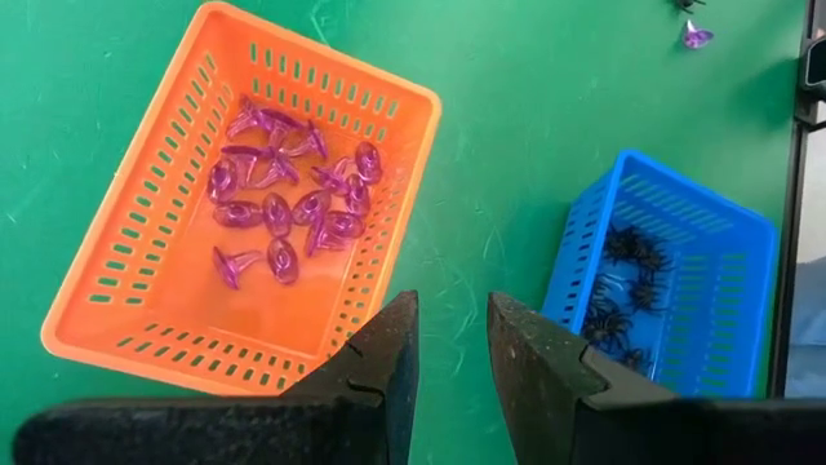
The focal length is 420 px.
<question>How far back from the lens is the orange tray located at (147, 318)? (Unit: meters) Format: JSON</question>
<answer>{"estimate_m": 0.198}</answer>
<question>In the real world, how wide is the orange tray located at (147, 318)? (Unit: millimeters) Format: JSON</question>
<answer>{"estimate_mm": 113}</answer>
